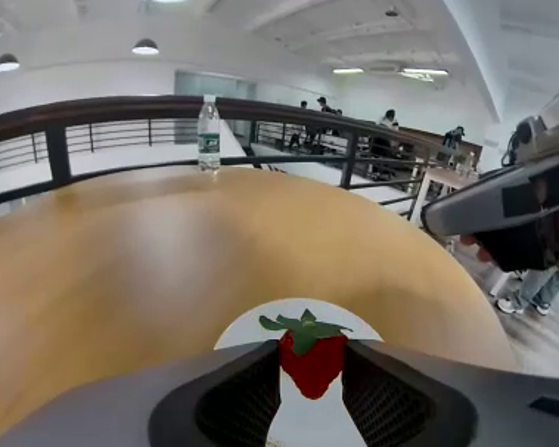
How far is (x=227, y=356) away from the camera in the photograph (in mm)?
74

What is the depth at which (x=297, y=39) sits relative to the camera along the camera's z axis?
16.359ft

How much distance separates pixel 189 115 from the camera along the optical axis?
2.338 feet

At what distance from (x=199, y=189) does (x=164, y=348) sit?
422 mm

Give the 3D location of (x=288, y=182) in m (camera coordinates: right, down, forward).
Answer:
(0.025, -0.123, 0.656)

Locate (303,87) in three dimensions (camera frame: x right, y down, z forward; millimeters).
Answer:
(631, -4106, 6105)

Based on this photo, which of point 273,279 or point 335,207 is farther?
point 335,207

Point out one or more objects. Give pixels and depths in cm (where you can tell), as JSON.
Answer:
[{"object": "strawberry", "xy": [311, 362], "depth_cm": 9.1}, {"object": "water bottle", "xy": [208, 133]}, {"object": "dark railing", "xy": [14, 129]}, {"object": "plate", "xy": [245, 328], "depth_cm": 19.2}]

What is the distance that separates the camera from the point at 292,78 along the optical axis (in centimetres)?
616.8

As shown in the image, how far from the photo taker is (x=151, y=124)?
4917 millimetres

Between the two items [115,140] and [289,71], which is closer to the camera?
[115,140]

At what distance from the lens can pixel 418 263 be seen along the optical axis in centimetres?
31.9

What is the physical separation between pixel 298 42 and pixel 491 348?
711.2 centimetres

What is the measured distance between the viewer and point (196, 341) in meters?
0.18

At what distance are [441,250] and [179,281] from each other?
453mm

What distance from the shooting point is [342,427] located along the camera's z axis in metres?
0.11

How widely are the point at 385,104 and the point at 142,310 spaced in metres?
6.98

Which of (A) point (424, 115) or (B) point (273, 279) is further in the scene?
(A) point (424, 115)
